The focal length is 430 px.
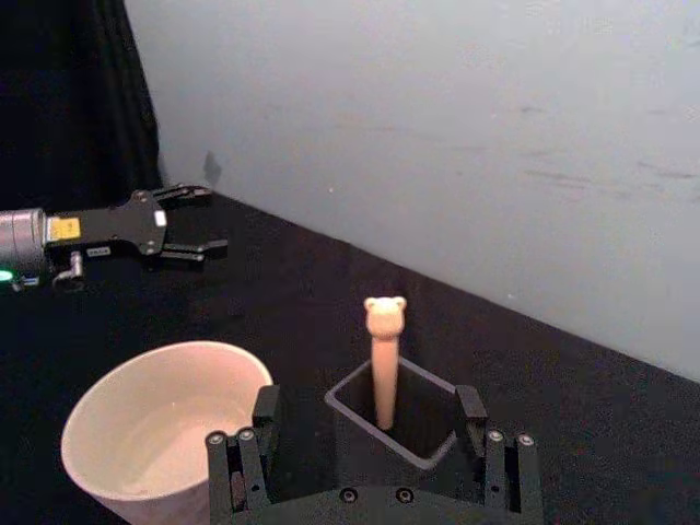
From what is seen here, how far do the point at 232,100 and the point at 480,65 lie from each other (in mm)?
459

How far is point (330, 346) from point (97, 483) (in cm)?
23.8

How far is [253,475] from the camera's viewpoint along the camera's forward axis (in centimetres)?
12.0

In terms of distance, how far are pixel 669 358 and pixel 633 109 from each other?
9.29 inches

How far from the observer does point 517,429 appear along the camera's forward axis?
1.159 feet

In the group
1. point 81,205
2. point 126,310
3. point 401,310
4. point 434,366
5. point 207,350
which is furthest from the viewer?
point 81,205

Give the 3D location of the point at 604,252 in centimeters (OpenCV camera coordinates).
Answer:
(24.8, -1.0, 41.3)

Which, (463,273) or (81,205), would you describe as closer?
(463,273)

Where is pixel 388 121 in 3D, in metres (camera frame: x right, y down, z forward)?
(0.051, -0.174, 0.531)

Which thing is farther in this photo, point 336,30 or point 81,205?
point 81,205

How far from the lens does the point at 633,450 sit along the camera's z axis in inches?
13.11

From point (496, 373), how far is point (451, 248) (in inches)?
7.00

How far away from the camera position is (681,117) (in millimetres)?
337

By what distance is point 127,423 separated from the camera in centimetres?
31.8

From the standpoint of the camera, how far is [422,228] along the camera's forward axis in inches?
21.85

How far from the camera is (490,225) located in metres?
0.488

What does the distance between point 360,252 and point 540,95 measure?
311 mm

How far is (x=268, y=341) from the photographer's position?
1.513 ft

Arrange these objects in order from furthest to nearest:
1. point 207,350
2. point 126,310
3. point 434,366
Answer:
point 126,310
point 434,366
point 207,350

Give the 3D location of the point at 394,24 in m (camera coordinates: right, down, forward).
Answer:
(0.052, -0.266, 0.477)

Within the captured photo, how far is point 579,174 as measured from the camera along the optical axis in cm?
40.4

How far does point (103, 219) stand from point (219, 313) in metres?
0.171

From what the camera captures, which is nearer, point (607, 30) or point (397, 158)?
point (607, 30)
